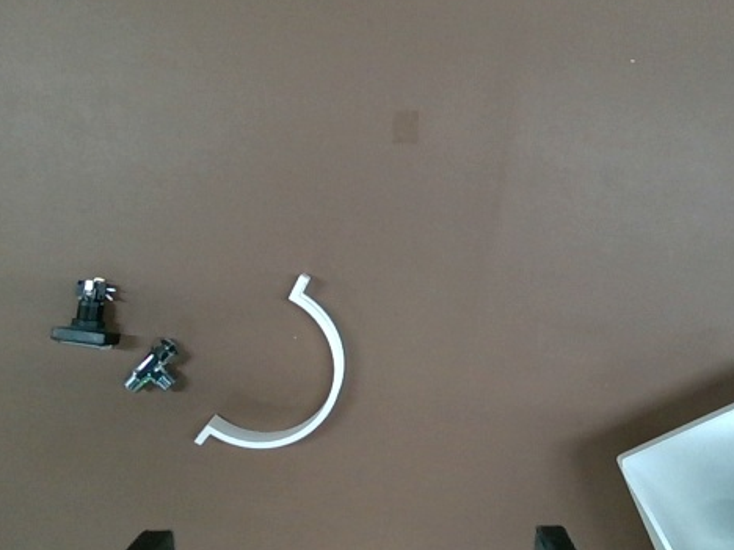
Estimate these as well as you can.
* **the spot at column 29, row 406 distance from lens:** 0.61 m.
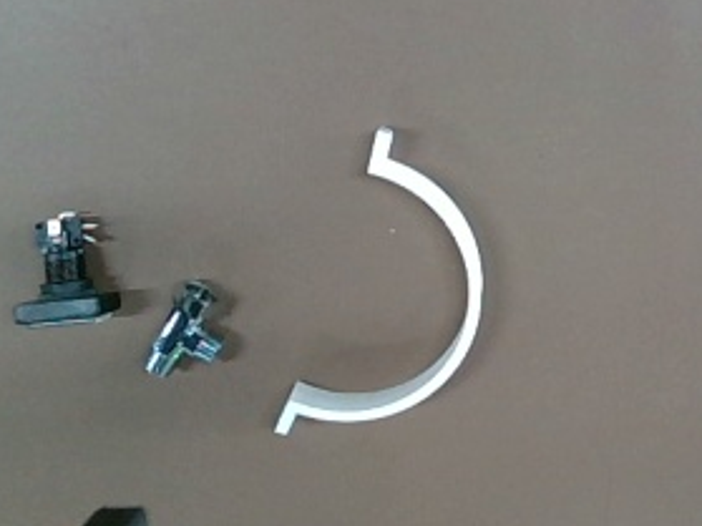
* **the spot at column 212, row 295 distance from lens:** 0.62 m.
